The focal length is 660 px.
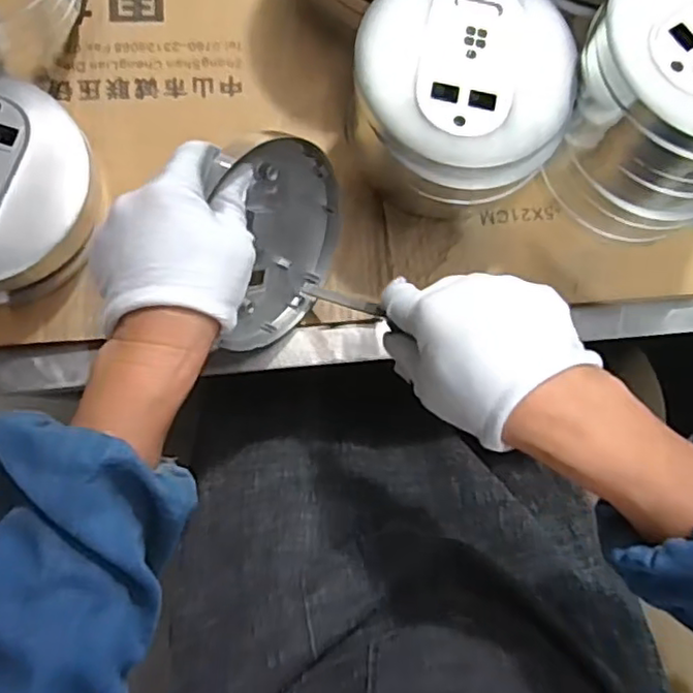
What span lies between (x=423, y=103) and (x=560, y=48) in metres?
0.093

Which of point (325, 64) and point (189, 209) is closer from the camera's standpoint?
point (189, 209)

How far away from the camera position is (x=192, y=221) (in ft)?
1.063

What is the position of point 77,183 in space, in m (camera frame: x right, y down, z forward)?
(-0.164, -0.100, 0.404)

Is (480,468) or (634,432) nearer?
(634,432)

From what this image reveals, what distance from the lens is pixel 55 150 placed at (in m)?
0.399

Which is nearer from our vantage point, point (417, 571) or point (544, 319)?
point (544, 319)

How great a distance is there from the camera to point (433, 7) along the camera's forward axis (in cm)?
37.7

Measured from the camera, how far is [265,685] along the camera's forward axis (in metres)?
0.412

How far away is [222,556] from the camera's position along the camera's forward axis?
479 millimetres

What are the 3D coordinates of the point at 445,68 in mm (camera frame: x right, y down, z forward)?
(58, -162, 373)

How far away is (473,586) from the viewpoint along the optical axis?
1.440ft

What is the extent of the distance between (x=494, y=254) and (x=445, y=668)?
0.878 ft

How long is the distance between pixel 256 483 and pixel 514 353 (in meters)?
0.261

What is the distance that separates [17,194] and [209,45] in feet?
0.594

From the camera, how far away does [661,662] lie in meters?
0.441

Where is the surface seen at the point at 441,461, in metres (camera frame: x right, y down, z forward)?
(0.079, 0.094, 0.548)

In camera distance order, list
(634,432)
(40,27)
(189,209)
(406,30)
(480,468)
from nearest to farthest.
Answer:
1. (634,432)
2. (189,209)
3. (406,30)
4. (40,27)
5. (480,468)

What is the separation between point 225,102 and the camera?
470 millimetres

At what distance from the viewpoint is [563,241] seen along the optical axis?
468 millimetres

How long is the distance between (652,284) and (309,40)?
1.014 ft

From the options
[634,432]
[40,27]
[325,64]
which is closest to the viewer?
[634,432]

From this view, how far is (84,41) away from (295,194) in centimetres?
19.8
